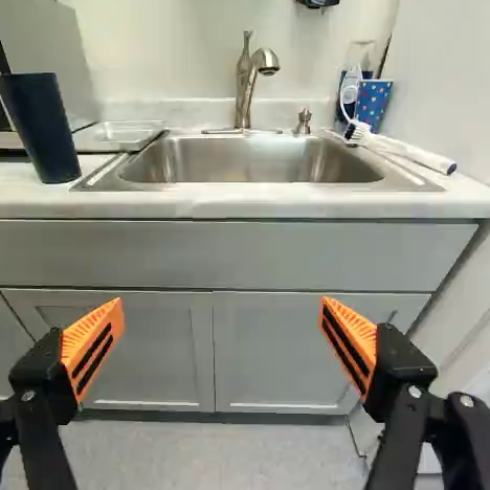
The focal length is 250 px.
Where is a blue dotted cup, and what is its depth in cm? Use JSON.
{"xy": [374, 104], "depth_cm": 69.1}
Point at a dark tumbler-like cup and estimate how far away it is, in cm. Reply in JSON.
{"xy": [43, 129], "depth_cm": 40.2}
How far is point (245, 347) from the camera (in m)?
0.630
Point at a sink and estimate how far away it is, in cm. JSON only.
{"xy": [251, 169], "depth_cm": 81.6}
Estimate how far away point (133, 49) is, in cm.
77.7
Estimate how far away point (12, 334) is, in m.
0.610
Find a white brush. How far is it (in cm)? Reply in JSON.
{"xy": [408, 154], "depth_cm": 55.4}
